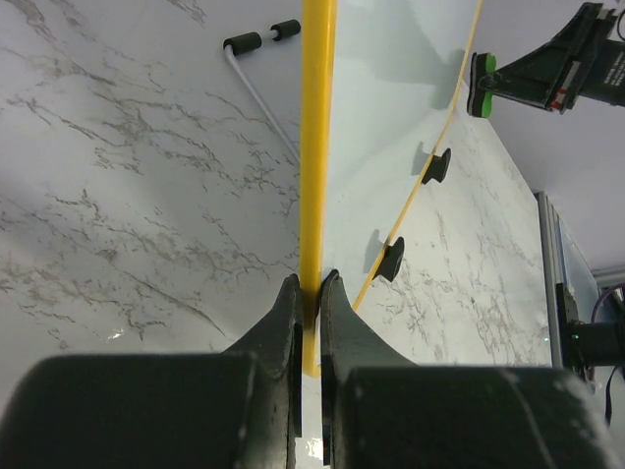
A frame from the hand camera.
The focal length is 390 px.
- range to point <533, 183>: 0.742 metres.
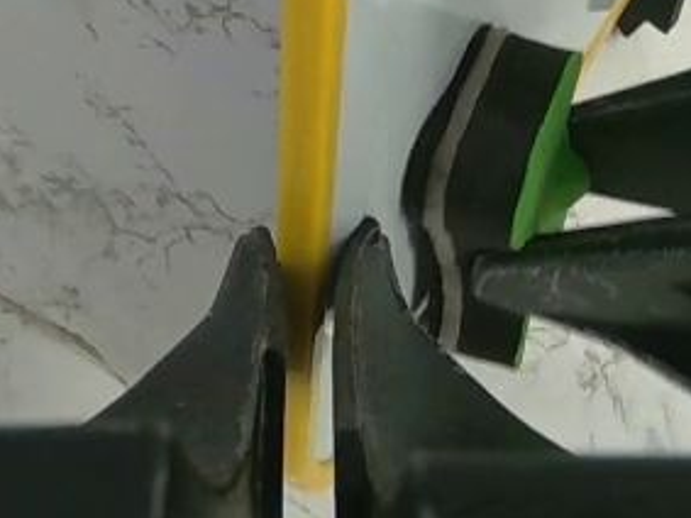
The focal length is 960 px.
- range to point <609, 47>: 0.359 metres.
